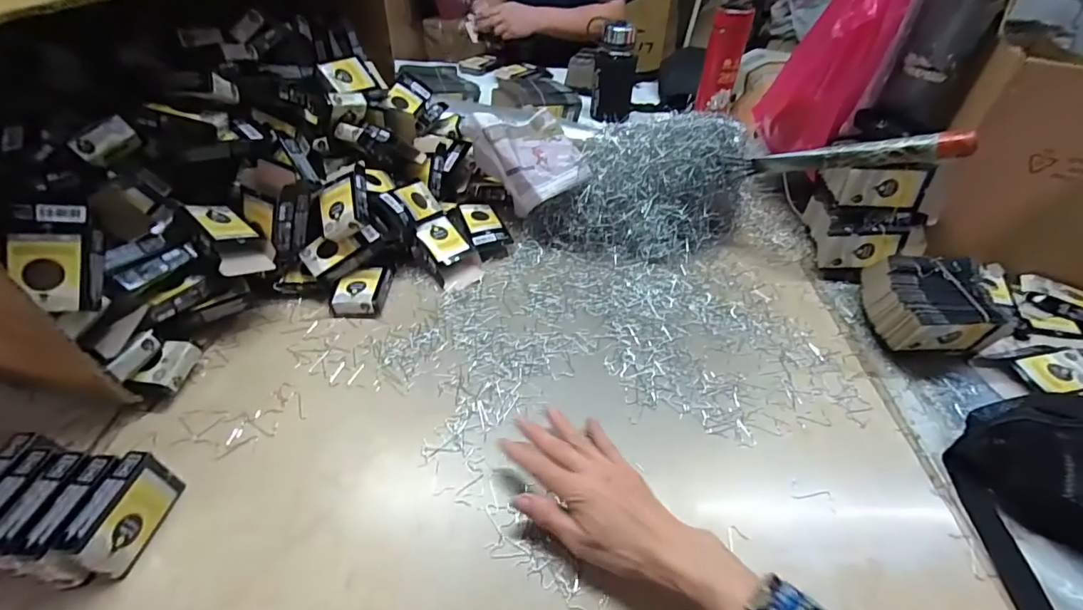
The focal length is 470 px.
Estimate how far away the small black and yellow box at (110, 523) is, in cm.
35.3
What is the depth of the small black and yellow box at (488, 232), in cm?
65.5
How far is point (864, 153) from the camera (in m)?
0.531
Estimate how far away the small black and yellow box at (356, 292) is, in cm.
56.3
